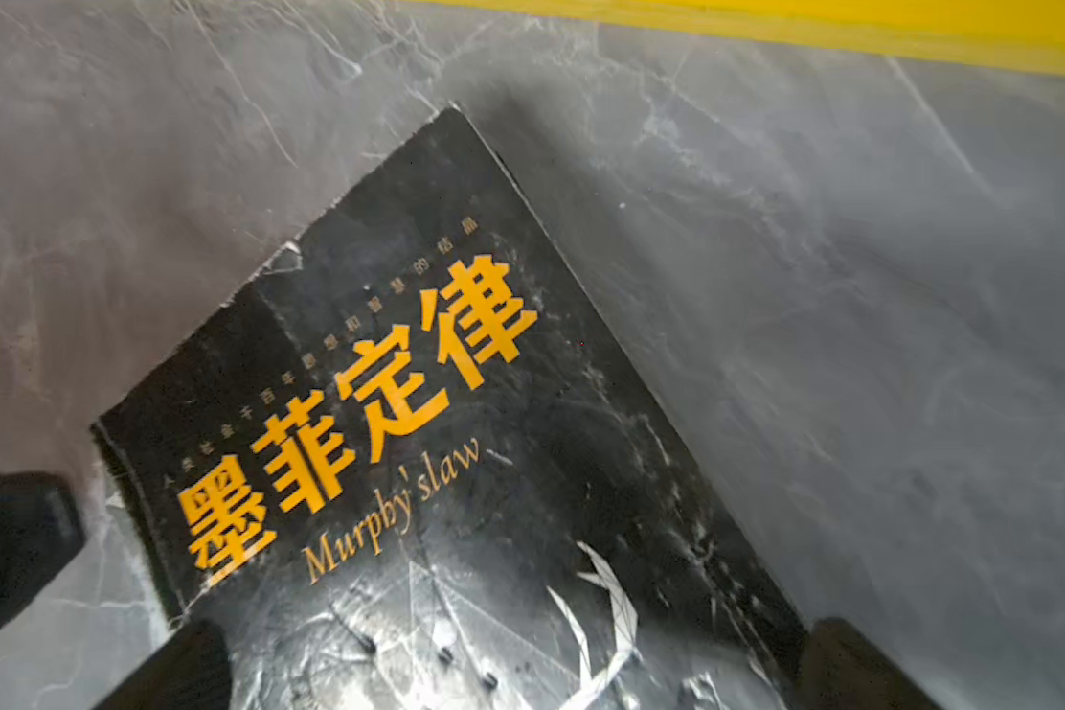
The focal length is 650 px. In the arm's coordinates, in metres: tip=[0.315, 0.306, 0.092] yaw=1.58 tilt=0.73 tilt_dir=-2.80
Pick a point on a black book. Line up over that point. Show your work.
Black book: pixel (416, 487)
Spot straight below the gripper: (580, 572)
Offset right in the image ≈ -0.043 m
Offset up in the image ≈ 0.017 m
Image right, in the arm's axes = (cos(yaw), sin(yaw)) = (cos(1.58), sin(1.58)) = (-0.009, 1.000)
Image up, in the arm's axes = (-sin(yaw), cos(yaw)) = (-1.000, -0.009)
Move = offset right * image right + offset up * image up = -0.043 * (-0.009, 1.000) + 0.017 * (-1.000, -0.009) = (-0.017, -0.043) m
Goal = tip + move = (0.315, 0.306) + (-0.017, -0.043) = (0.298, 0.263) m
Length of the move = sqrt((-0.017)^2 + (-0.043)^2) = 0.046 m
Lined up before the move (within 0.02 m)? 0.046 >= 0.02, so no
